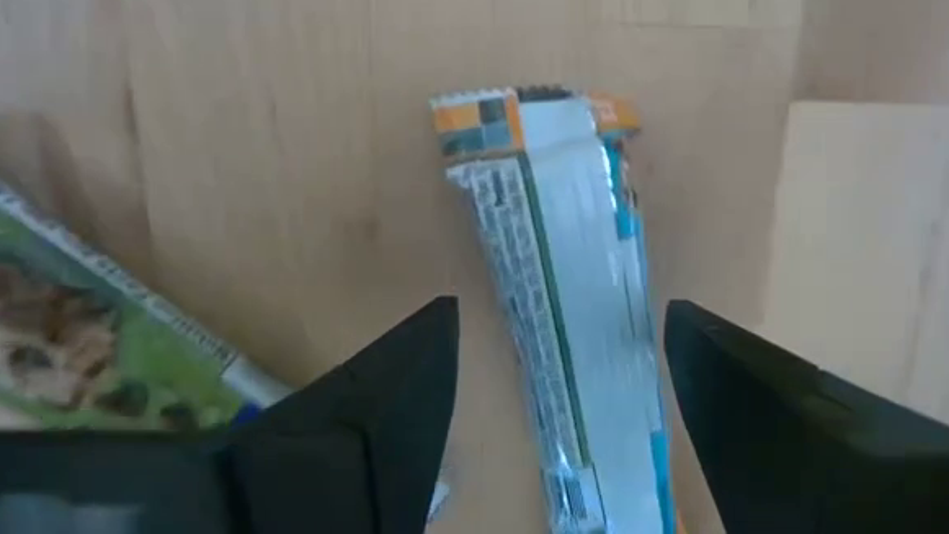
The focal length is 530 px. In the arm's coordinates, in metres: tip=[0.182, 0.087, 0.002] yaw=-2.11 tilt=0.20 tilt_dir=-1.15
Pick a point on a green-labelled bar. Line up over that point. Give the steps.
Green-labelled bar: at (89, 330)
Going straight down, the gripper lands at: (561, 329)
Offset right in the image ≈ -0.090 m
Offset up in the image ≈ 0.004 m
Image right, in the arm's axes = (cos(yaw), sin(yaw)) = (cos(-2.11), sin(-2.11)) = (-0.513, -0.858)
Image up, in the arm's axes = (-sin(yaw), cos(yaw)) = (0.858, -0.513)
Move = offset right × image right + offset up × image up = -0.090 × (-0.513, -0.858) + 0.004 × (0.858, -0.513) = (0.050, 0.075) m
New position = tip + move = (0.182, 0.087) + (0.050, 0.075) = (0.232, 0.162) m
Distance to move = √(0.050² + 0.075²) = 0.090 m
Lined up before the move (within 0.02 m)? 0.090 ≥ 0.02, so no
